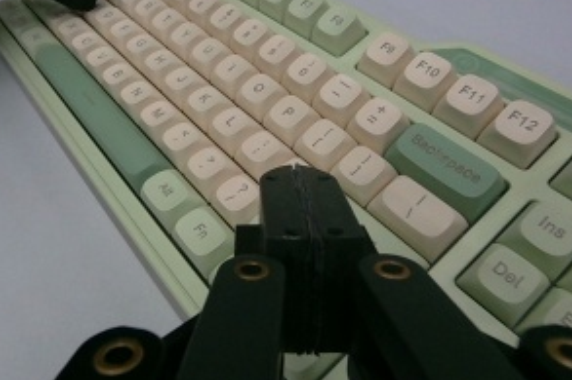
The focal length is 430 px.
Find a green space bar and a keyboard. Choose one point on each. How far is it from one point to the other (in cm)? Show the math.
Green space bar: at (131, 152), depth ≈ 17.4 cm
Keyboard: at (225, 76), depth ≈ 18.6 cm
Difference across the image ≈ 5.0 cm
Depth difference = 18.6 − 17.4 = 1.2 cm
Distance = √(difference across the image² + depth difference²) = √(5.0² + 1.2²) = 5.1 cm
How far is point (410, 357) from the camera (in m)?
0.049
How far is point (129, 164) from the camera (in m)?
0.170
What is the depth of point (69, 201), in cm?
20.0
